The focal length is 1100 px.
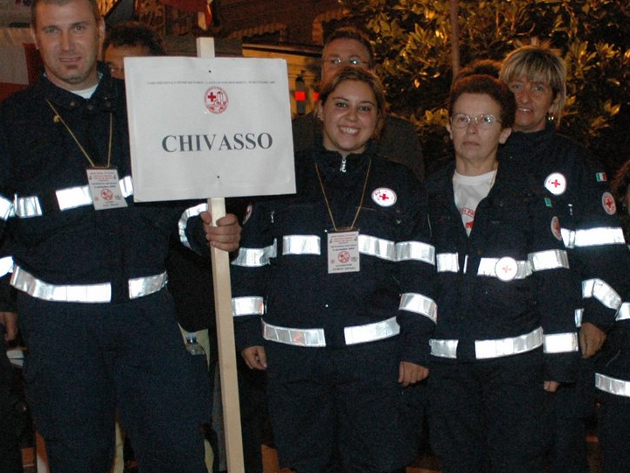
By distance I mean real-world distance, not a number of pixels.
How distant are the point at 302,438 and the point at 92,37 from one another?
1.70 m

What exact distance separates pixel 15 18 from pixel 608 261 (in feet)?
24.8

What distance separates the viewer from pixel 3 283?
4.55 m

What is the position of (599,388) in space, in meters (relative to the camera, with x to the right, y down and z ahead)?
(1.23, 0.66, 4.66)

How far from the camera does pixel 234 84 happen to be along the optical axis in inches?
156

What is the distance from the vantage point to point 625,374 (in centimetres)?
457

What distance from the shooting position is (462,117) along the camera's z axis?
14.1 ft

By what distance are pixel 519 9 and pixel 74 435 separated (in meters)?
8.83

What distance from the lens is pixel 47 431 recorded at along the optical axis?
3962 mm

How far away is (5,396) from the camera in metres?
4.64

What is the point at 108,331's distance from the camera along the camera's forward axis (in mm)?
3975

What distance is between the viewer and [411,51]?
1170 cm

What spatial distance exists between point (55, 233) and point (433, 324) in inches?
57.4

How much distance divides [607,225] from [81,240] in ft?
6.93

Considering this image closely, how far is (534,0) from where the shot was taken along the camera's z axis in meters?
11.6

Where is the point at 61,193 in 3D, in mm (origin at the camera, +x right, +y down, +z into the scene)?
(-904, -150, 4002)

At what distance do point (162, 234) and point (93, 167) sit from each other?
353 millimetres

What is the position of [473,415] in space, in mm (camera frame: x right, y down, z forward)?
(628, 711, 4298)
